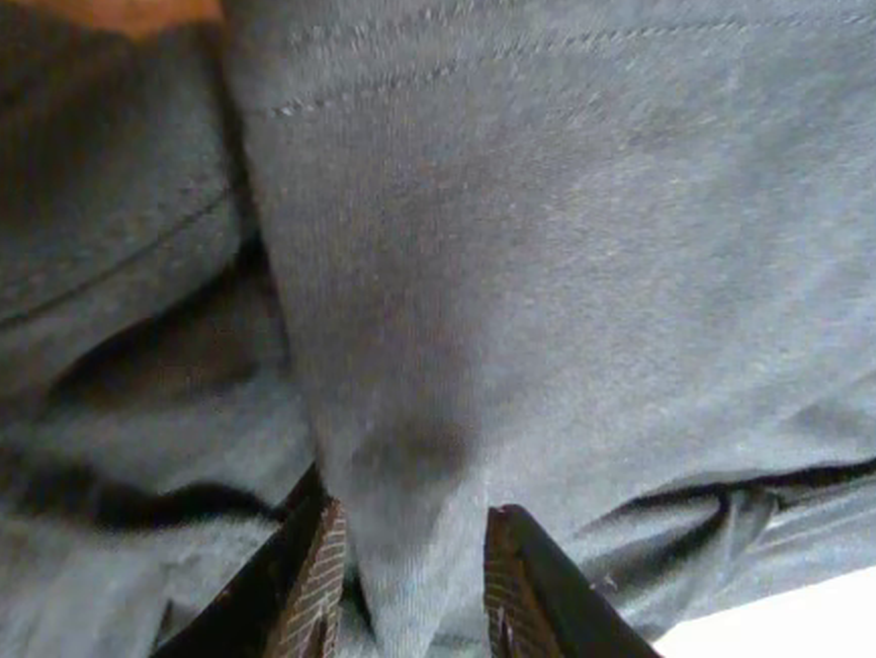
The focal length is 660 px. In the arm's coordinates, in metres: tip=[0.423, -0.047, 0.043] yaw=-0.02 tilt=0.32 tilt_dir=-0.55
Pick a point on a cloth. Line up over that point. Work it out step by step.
Cloth: at (634, 173)
Going straight down, the gripper lands at: (360, 361)
Error right in the picture ≈ 0.050 m
Error up in the picture ≈ 0.032 m
Picture right, in the arm's axes = (cos(yaw), sin(yaw)) = (cos(-0.02), sin(-0.02)) = (1.000, -0.020)
Picture up, in the arm's axes = (-sin(yaw), cos(yaw)) = (0.020, 1.000)
Move = error right · picture right + error up · picture up = 0.050 · (1.000, -0.020) + 0.032 · (0.020, 1.000) = (0.051, 0.031) m
Goal = tip + move = (0.423, -0.047) + (0.051, 0.031) = (0.474, -0.016) m
Distance to move = √(0.051² + 0.031²) = 0.060 m
Lined up already (within 0.02 m)? 0.060 ≥ 0.02, so no
